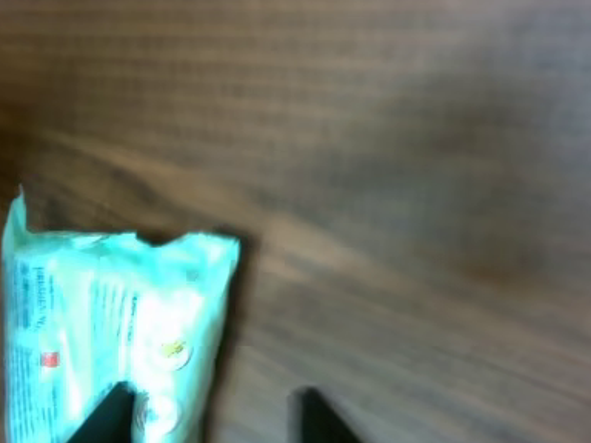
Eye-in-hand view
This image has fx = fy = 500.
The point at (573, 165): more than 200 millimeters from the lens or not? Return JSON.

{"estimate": false}

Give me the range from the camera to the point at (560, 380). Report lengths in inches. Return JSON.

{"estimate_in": 5.0}

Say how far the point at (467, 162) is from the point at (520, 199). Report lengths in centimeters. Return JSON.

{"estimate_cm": 1.5}

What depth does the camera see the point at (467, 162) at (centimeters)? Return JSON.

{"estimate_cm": 12.8}

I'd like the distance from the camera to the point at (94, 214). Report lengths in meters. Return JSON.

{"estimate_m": 0.165}

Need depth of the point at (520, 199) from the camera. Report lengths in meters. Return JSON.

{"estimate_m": 0.125}

